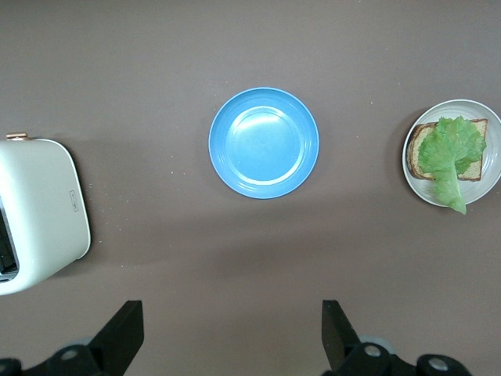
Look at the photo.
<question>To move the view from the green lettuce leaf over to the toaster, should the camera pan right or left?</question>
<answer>left</answer>
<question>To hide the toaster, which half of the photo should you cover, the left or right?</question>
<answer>left</answer>
